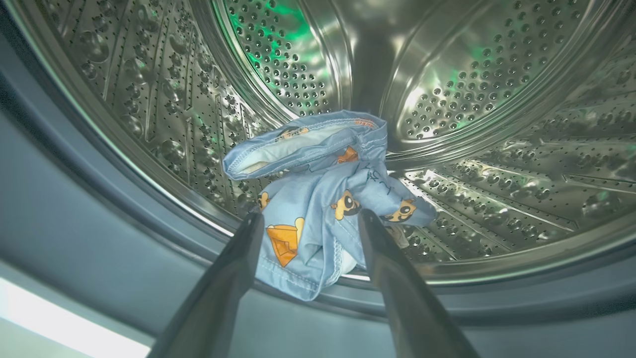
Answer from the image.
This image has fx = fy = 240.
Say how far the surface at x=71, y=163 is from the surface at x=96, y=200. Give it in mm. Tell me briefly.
Just about 26mm.

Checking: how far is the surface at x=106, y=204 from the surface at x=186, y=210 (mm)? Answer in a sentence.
It's about 51mm.

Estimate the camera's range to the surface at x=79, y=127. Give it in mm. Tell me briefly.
150mm.

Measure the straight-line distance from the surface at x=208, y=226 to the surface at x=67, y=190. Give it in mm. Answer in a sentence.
That's roughly 87mm.

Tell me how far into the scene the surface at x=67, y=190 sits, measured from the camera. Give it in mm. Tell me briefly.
Approximately 132mm.

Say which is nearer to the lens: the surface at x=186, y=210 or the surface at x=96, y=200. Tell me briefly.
The surface at x=96, y=200, it seems.

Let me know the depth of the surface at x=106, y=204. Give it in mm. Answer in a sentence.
I'd estimate 150mm.

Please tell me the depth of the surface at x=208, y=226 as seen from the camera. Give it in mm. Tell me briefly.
Roughly 189mm.

